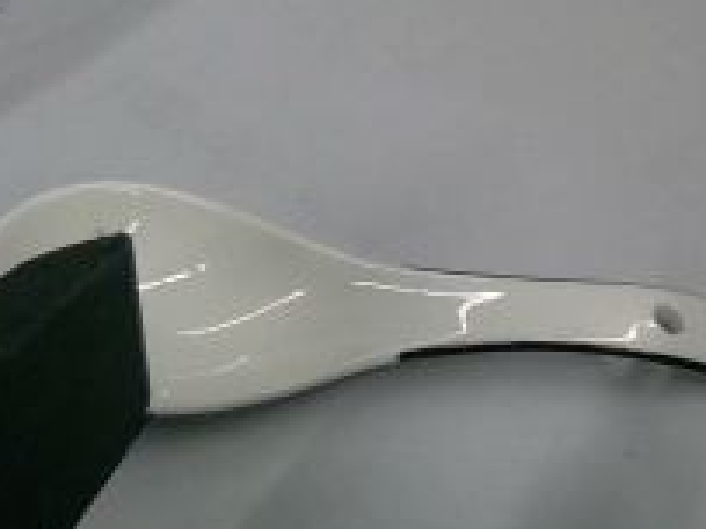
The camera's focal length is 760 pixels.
> If you stretched a string from pixel 363,485 straight to pixel 700,88, how long would it be? Tell me briefly.
The estimated distance from pixel 700,88 to pixel 363,485 is 13.2 centimeters.
> Measure the straight-line distance from pixel 161,252 to pixel 506,488. Tell me briefly.
The Euclidean distance from pixel 161,252 to pixel 506,488 measures 7.0 centimeters.
> Would pixel 568,485 be more than 20 centimeters from the camera in this shot? Yes or no?
no
> Distance of pixel 700,88 from the lens? Tell me briefly.
The distance between the lens and pixel 700,88 is 18.2 centimeters.
> camera to pixel 113,346 distance pls
Tell me briefly.
In this image, the depth of pixel 113,346 is roughly 8.2 centimeters.
> Estimate depth: pixel 363,485. Tell me briefly.
Along the camera's viewing axis, pixel 363,485 is 12.5 centimeters out.
> Find the distance between pixel 506,488 and the camera. Tell me briefly.
The z-distance from the camera to pixel 506,488 is 12.5 centimeters.
